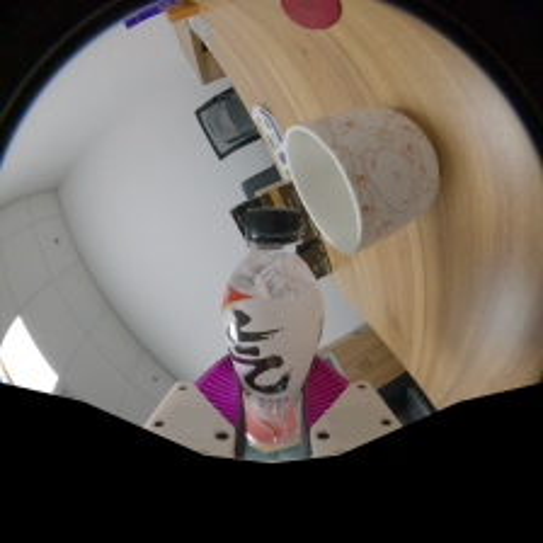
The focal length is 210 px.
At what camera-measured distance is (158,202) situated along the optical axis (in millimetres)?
1491

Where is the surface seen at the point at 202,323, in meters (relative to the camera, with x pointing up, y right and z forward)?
(-0.518, -0.682, 1.962)

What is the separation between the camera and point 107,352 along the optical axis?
4.453 feet

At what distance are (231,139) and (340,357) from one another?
221.0cm

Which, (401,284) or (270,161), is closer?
(401,284)

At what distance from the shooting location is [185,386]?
9.4 cm

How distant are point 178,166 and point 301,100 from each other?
155.3cm

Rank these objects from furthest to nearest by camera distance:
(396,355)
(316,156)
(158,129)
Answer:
(158,129)
(396,355)
(316,156)

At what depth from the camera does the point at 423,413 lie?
0.894 m

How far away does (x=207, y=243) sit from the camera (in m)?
1.689

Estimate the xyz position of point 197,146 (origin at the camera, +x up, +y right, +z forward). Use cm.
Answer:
(97.3, -58.3, 138.1)

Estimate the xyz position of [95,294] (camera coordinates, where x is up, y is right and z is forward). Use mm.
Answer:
(-240, -1782, 1562)

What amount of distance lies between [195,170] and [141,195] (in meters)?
0.506

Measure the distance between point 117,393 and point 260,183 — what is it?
2.037m

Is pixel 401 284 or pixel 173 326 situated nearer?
pixel 401 284

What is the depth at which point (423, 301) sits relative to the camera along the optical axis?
7.68 inches

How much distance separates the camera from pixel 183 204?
5.052 feet

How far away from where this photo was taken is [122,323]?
70.68 inches

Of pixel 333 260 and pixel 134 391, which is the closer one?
pixel 333 260

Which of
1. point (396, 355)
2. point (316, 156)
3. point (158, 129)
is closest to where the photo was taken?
point (316, 156)

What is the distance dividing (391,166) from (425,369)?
0.302 meters

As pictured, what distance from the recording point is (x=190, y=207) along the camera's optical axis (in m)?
1.558

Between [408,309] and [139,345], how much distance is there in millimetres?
2447
